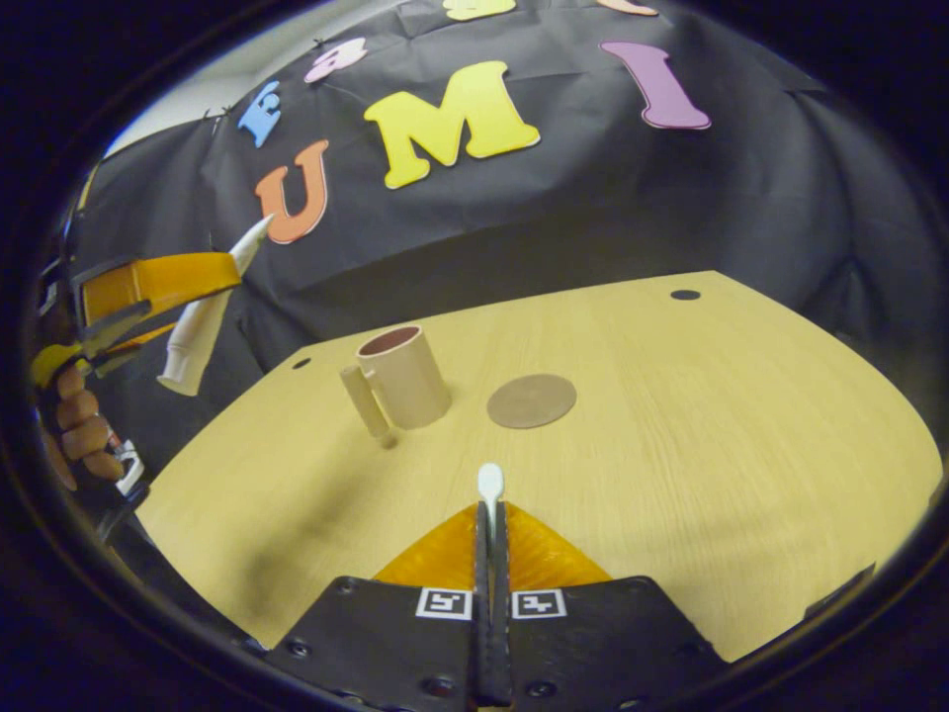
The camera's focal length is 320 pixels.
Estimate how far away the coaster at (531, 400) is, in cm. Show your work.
Real size: about 9.4 cm
Edge pixels: (487, 408), (577, 394)
Size in pixels = sqrt((577 - 487)^2 + (408 - 394)^2) = 91 px
Distance from the camera = focal length * real size / size in pixels = 320 * 9.4 / 91 = 33.1 cm
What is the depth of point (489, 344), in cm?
48.1
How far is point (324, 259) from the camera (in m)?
0.681
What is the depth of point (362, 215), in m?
0.604
